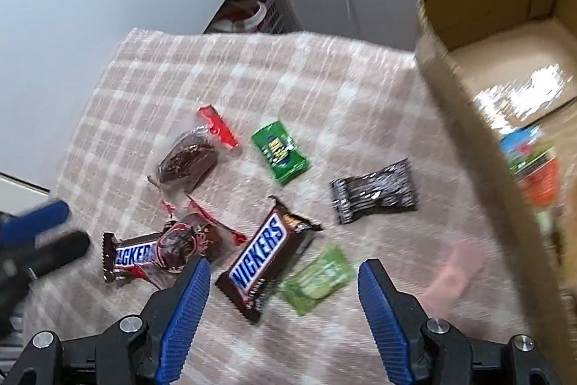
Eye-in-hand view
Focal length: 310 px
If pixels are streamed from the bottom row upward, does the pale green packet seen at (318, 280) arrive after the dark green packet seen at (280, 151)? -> No.
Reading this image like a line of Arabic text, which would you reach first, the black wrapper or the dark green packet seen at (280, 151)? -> The black wrapper.
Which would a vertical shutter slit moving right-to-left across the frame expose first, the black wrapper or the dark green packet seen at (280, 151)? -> The black wrapper.
